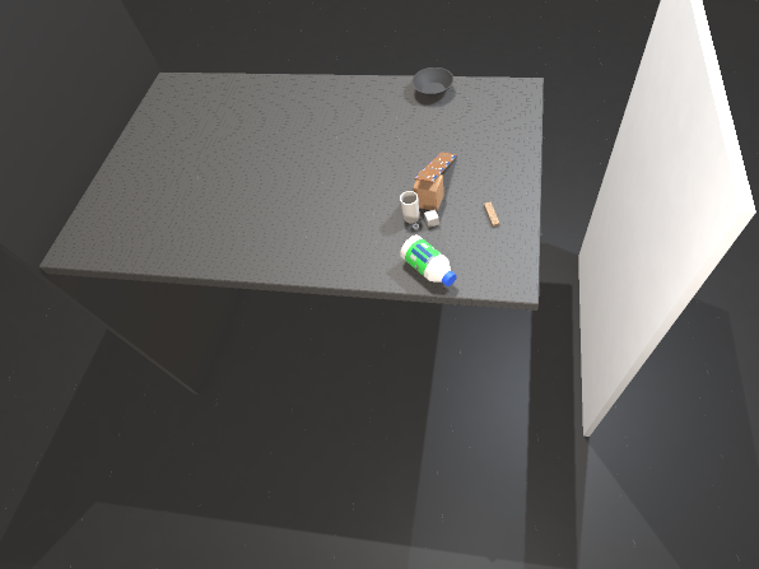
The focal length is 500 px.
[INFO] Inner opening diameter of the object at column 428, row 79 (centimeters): 10.5 cm
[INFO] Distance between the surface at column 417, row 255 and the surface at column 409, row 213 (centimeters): 13.0 cm
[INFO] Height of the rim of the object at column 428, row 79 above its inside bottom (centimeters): 3.0 cm
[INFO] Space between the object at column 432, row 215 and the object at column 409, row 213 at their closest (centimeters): 1.3 cm
